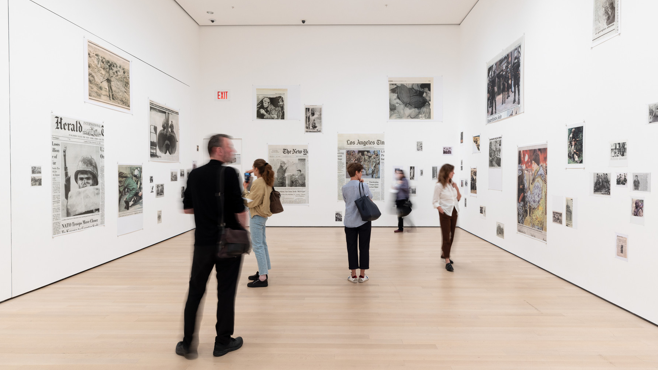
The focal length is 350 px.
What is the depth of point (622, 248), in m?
4.086
